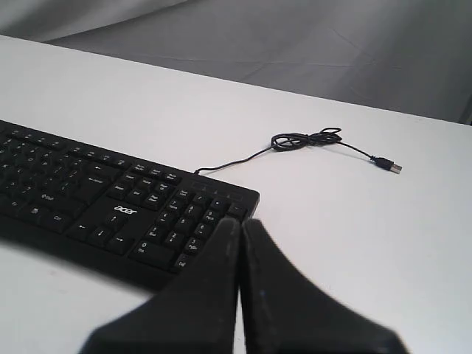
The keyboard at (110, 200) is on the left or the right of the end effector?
Pretty sure it's left.
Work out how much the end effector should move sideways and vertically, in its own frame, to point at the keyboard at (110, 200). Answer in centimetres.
You'd move 12.0 centimetres left and 8.4 centimetres down.
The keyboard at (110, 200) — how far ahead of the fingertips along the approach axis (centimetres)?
Close to 21.7 centimetres.
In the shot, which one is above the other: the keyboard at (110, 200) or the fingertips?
The keyboard at (110, 200) appears above the fingertips in the shot.
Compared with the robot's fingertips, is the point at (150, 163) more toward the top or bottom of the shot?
The point at (150, 163) is closer to the top edge than the robot's fingertips.
